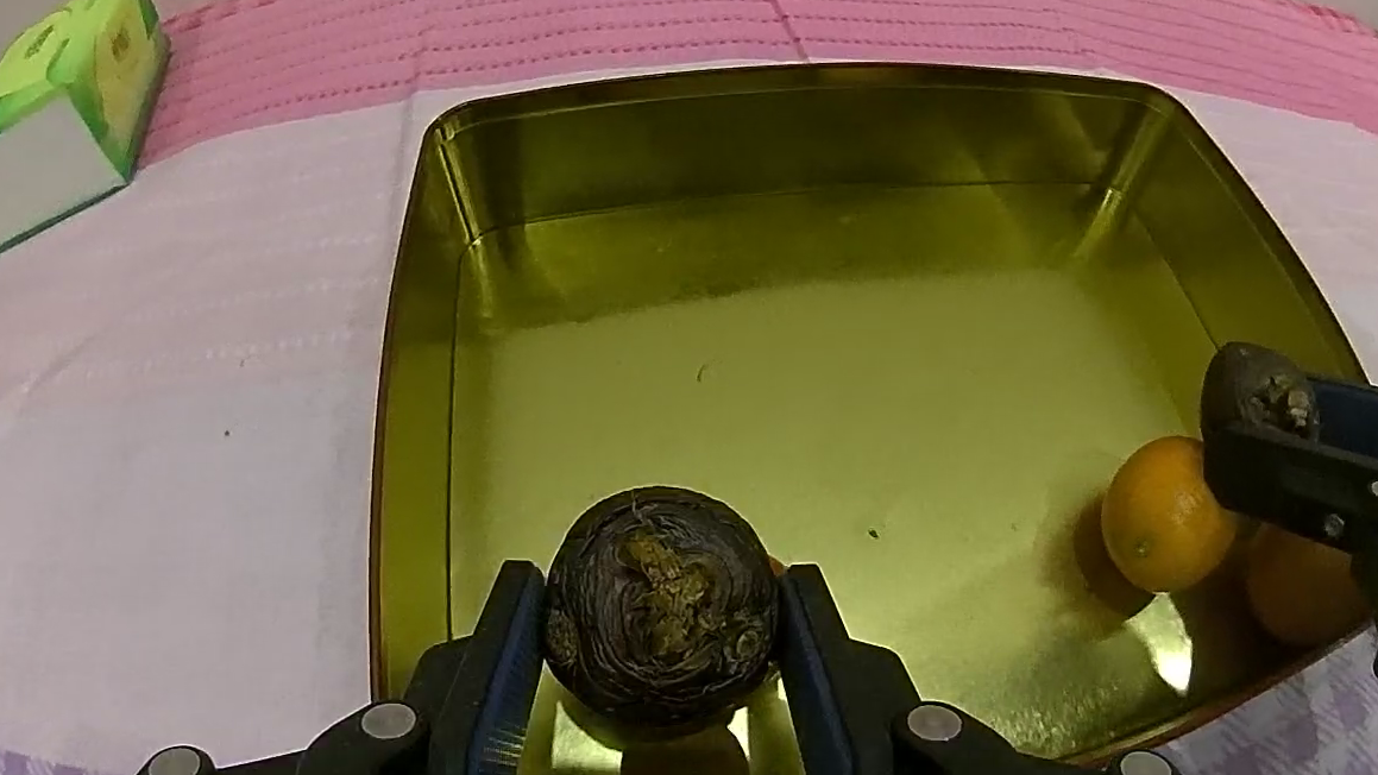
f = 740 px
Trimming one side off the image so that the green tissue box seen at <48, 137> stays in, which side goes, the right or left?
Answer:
right
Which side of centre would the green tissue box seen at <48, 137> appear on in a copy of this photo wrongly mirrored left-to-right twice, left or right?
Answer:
left
